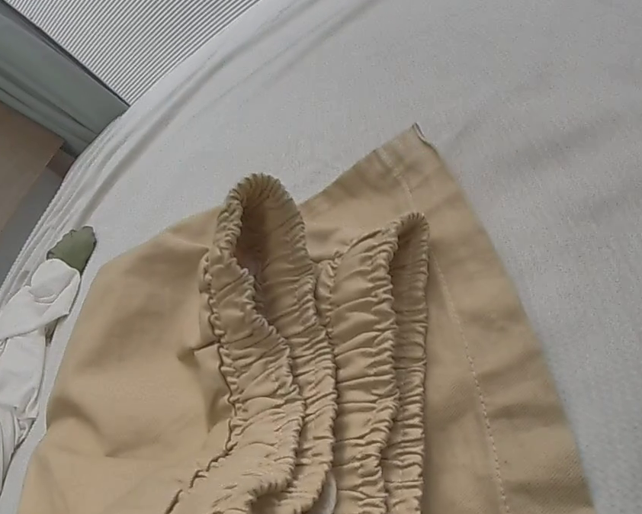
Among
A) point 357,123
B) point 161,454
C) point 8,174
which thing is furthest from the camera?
point 8,174

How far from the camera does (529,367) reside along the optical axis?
10.6 cm

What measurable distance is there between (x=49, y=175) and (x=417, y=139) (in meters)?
1.403

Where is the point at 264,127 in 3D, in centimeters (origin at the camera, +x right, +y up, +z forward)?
(-4.6, 11.0, 33.6)

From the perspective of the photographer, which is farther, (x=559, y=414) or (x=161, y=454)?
(x=161, y=454)

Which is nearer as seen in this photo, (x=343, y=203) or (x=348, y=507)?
(x=348, y=507)

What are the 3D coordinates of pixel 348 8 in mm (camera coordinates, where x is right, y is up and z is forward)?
(35, 272, 417)

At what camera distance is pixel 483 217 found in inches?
6.01

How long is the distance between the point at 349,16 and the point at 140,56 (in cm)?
101.9

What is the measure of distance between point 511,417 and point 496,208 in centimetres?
8.1

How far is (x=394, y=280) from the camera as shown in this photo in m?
0.126

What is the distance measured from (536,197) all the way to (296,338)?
0.339ft

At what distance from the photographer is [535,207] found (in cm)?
14.2

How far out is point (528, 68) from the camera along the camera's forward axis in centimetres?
19.4

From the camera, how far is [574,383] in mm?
98

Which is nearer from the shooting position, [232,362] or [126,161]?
[232,362]

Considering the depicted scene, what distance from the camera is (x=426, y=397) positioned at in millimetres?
111

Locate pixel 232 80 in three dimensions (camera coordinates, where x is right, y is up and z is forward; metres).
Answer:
(-0.105, 0.227, 0.495)

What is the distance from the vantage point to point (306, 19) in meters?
0.489

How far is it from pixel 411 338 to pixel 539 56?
178 mm

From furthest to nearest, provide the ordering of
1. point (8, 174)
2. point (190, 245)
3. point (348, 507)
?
point (8, 174)
point (190, 245)
point (348, 507)

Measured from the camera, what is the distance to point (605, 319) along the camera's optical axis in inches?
4.07

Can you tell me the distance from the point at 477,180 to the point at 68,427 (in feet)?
0.708
